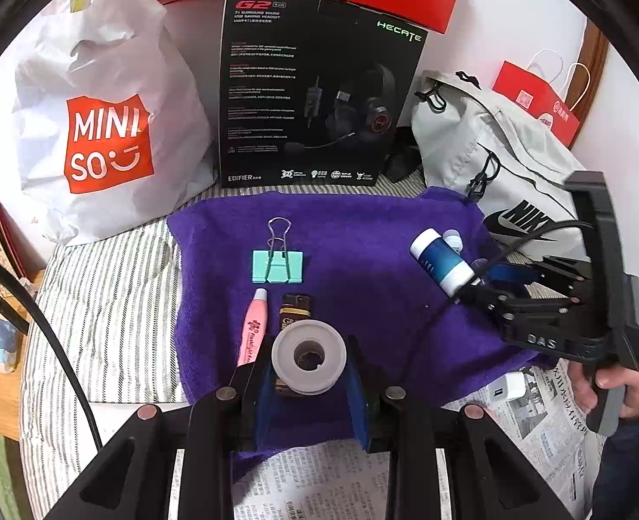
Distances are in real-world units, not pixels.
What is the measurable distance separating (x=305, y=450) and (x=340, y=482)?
0.112 ft

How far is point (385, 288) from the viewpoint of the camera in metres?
0.24

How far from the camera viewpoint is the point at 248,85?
0.691 ft

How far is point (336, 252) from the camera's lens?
0.25 m

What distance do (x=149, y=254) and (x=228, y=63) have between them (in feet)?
0.65

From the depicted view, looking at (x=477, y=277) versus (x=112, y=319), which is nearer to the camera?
(x=112, y=319)

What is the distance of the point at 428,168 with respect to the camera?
0.35 m

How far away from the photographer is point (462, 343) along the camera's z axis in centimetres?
21.2

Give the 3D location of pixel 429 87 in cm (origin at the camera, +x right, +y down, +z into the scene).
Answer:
(15.7, -24.7, 29.4)

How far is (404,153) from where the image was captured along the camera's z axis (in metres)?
0.38

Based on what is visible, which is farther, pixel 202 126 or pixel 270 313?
pixel 202 126

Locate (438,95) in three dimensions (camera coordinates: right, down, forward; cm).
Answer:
(16.3, -22.5, 28.3)

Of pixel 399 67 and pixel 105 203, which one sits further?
pixel 399 67

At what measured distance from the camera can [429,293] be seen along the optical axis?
24.3 cm

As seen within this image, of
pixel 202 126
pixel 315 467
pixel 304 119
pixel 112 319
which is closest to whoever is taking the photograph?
pixel 315 467

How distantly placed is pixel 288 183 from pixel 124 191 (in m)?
0.20

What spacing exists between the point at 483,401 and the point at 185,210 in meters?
0.32

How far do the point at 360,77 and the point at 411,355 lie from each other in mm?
274

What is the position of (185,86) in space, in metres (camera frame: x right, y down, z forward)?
(-0.109, -0.148, 0.165)

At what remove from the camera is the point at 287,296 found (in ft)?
0.67

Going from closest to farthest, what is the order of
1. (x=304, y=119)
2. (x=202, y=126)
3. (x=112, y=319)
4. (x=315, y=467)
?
(x=315, y=467) → (x=112, y=319) → (x=202, y=126) → (x=304, y=119)

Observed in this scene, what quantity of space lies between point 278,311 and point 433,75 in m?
0.37

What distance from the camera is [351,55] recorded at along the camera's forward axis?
8.15 inches
